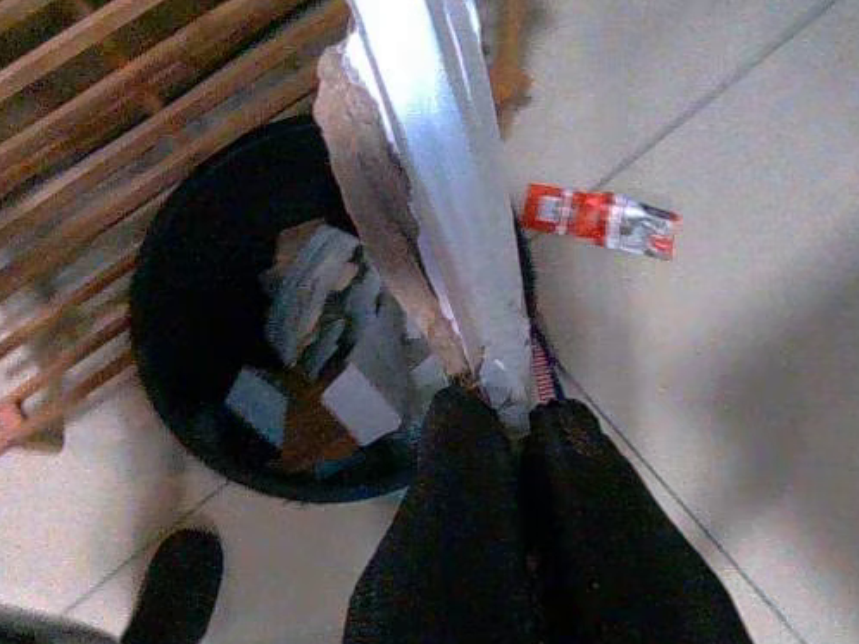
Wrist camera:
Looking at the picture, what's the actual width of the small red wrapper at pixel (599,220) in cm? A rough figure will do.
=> 6 centimeters.
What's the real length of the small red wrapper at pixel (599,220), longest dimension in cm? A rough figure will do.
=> 17 centimeters.
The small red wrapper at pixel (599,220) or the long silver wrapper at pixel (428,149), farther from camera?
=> The small red wrapper.
